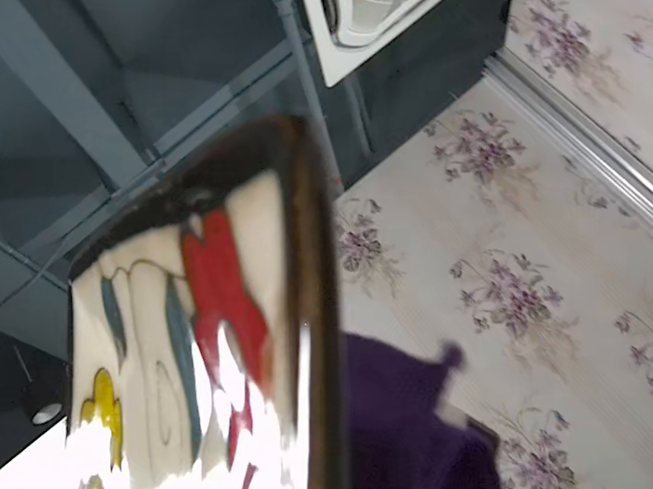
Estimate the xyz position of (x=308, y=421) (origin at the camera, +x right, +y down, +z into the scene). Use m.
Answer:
(-0.002, 0.021, 0.078)

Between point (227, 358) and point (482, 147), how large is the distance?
87.9cm

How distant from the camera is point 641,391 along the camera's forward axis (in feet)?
2.583

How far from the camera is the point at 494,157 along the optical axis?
92.7 cm

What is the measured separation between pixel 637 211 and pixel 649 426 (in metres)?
0.260

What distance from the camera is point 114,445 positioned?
0.151 metres

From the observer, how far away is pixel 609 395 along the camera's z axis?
0.792 meters

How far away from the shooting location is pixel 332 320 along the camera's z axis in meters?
0.082

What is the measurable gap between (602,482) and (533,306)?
21.1 centimetres

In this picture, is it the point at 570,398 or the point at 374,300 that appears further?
the point at 374,300

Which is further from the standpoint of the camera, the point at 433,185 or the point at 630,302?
the point at 433,185

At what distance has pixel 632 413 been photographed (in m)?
0.780

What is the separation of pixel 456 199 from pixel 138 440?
813 millimetres

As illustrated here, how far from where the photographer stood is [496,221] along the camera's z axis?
893 mm

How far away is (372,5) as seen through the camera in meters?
2.504

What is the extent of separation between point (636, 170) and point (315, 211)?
0.871m

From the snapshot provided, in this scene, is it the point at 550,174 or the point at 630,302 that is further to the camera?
the point at 550,174

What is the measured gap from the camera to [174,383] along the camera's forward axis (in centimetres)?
12.1

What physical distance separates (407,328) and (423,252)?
104mm

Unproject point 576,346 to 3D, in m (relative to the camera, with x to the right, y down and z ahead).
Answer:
(0.311, 0.122, 0.818)

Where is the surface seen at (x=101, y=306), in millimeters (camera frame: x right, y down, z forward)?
(-59, 15, 160)
